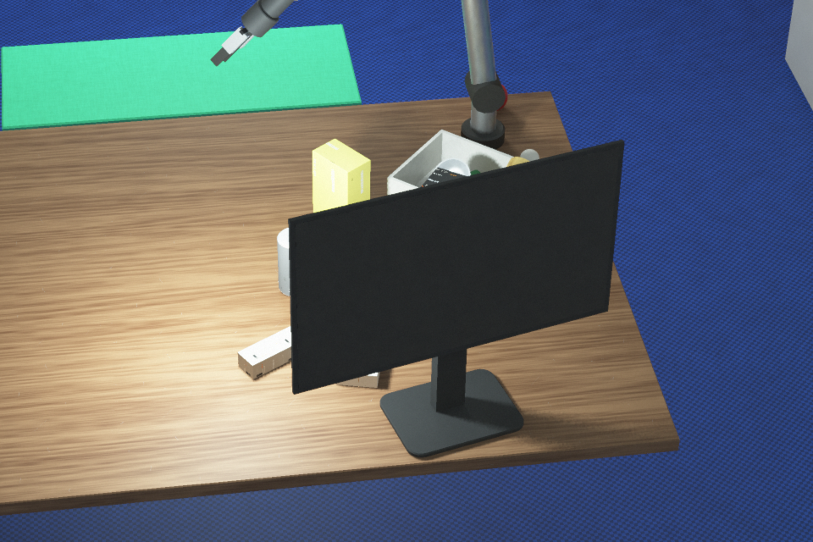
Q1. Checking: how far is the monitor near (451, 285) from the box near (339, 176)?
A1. approx. 0.58 m

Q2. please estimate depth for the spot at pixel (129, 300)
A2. approx. 3.96 m

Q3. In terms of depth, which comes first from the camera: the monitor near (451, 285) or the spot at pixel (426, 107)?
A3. the monitor near (451, 285)

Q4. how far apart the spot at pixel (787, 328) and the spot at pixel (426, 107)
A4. approx. 1.24 m

